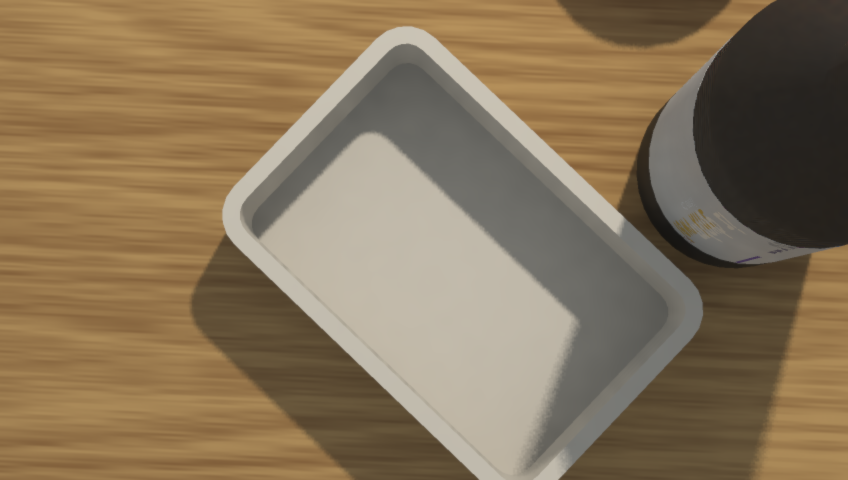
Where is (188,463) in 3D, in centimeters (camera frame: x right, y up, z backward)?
(-9.2, -8.7, -70.9)

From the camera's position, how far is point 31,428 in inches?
27.95

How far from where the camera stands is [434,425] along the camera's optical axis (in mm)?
661

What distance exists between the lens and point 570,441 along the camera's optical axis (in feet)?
2.166

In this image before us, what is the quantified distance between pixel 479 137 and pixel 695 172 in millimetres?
153

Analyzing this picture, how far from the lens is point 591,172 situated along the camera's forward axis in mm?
716

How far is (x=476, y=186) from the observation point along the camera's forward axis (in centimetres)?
71.2

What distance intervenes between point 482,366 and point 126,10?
19.9cm

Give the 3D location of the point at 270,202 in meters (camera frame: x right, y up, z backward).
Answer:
(-0.060, 0.015, -0.712)

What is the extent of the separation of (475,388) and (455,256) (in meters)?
0.052

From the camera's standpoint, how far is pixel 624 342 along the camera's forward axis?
0.709 meters

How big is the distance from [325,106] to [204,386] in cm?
12.5

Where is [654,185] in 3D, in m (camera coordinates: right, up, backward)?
(0.085, 0.020, -0.669)

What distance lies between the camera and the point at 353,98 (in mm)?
691

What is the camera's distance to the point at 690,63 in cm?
71.8

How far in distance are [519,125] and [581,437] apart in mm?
116

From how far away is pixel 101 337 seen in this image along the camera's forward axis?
2.336ft

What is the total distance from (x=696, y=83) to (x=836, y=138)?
4.08 inches
